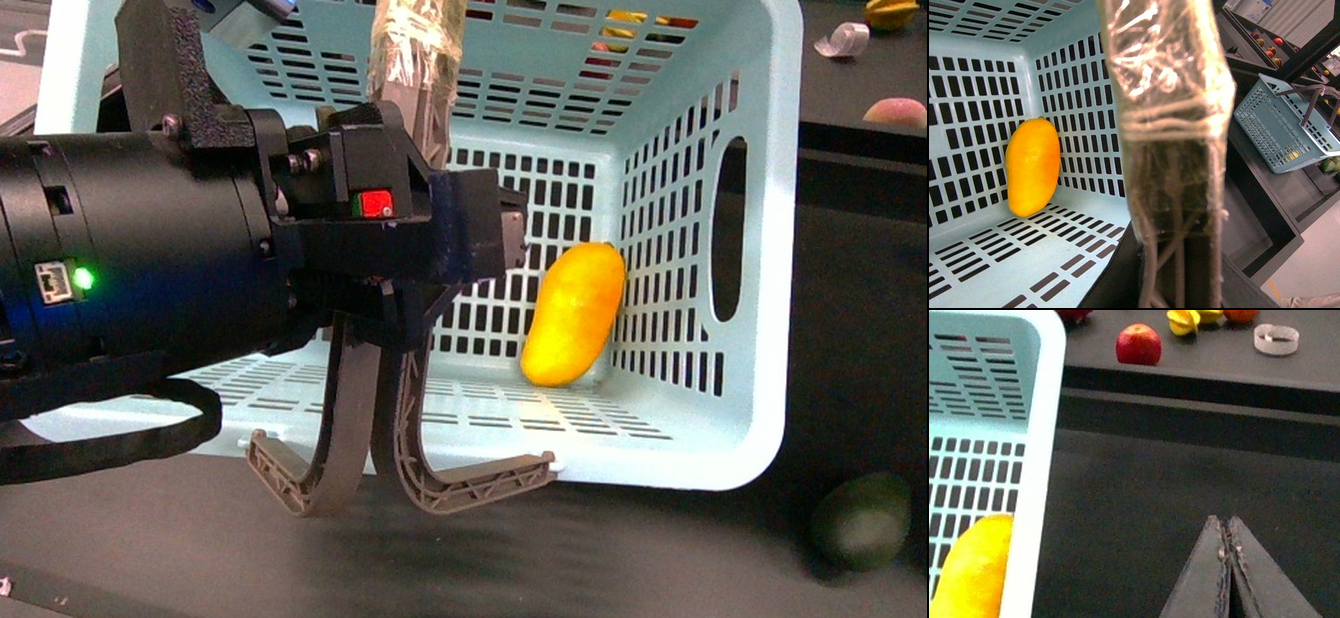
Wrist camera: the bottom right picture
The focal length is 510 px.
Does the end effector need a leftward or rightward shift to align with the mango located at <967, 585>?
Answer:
Left.
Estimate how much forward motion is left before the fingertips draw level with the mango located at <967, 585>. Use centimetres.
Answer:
22.0cm.
